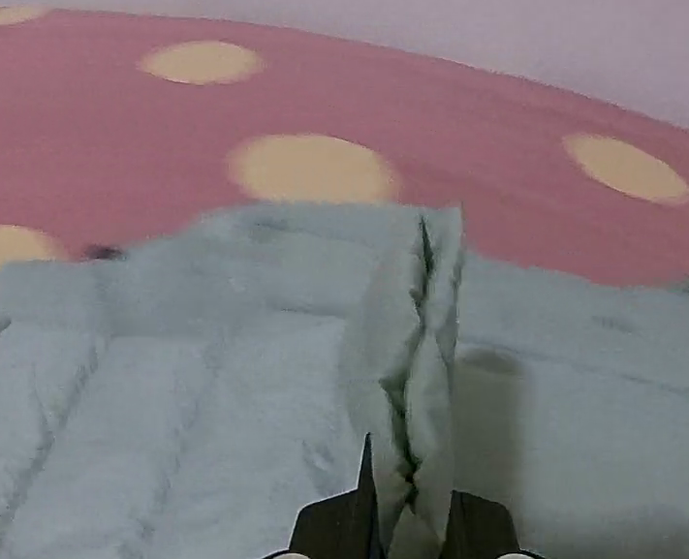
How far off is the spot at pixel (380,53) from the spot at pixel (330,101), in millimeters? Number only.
134
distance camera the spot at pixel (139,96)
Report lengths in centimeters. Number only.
49.3
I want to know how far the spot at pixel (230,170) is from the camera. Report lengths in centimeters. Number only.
41.2
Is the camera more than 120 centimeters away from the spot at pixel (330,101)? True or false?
false
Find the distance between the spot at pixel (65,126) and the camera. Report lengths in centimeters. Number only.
45.0
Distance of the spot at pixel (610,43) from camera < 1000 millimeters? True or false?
true
